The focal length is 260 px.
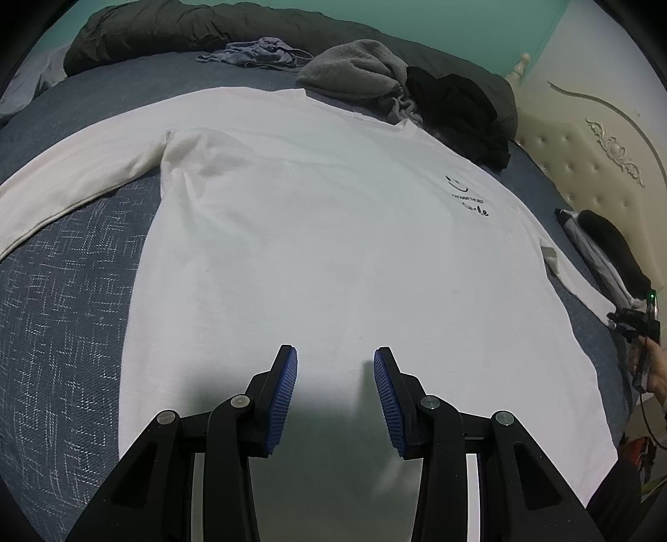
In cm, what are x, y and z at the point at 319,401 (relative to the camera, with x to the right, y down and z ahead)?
(-0.7, 6.0, 12.3)

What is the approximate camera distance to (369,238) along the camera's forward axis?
19.4cm

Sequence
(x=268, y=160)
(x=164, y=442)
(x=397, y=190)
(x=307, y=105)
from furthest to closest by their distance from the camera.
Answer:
(x=307, y=105) > (x=397, y=190) > (x=268, y=160) > (x=164, y=442)

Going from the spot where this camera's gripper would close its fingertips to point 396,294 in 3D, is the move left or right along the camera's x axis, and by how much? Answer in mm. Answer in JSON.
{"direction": "right", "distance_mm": 45}

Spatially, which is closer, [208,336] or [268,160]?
[208,336]

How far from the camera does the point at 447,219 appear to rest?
0.250 metres

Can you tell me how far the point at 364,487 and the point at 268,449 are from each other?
0.075 m

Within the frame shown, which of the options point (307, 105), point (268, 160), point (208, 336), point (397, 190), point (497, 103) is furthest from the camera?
point (497, 103)

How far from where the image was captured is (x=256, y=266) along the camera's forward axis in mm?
150

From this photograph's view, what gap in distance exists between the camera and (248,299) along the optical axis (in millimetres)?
139

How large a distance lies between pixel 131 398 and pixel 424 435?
12.8 cm

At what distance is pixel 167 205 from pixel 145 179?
50mm

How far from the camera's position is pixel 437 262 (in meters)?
0.209

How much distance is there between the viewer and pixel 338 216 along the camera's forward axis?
0.636 feet

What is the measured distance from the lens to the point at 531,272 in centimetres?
28.4

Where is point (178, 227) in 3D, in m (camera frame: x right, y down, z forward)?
(-0.099, -0.036, 0.141)

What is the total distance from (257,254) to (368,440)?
127 mm

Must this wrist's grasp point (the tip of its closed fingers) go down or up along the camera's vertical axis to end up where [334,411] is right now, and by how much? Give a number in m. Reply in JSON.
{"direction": "down", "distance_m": 0.031}

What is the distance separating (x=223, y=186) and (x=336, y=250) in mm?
98

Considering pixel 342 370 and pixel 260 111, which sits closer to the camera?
pixel 342 370

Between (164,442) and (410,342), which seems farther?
(410,342)

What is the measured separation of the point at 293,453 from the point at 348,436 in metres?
0.030

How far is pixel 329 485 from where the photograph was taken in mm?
100

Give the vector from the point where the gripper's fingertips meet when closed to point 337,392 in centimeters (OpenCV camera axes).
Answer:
(0.3, 2.2, -0.2)

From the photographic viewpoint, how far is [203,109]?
8.61 inches

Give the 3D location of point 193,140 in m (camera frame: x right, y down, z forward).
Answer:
(-0.112, -0.116, 0.161)

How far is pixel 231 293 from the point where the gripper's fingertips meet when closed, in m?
0.064
